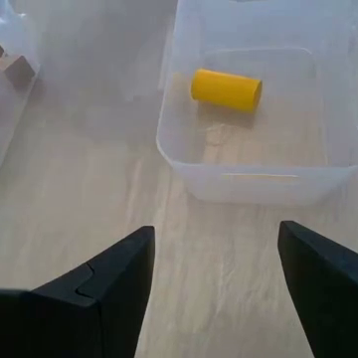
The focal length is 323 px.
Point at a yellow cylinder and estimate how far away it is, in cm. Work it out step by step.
Position in the image: (226, 88)
Opposite edges: (191, 81), (257, 97)
Apparent size = sqrt((257 - 191)^2 + (97 - 81)^2) = 68 px
True size: about 6.3 cm
Depth = focal length * true size / apparent size = 323 * 6.3 / 68 = 29.9 cm
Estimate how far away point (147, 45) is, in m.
0.373
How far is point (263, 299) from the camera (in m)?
0.240
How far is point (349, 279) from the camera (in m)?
0.067
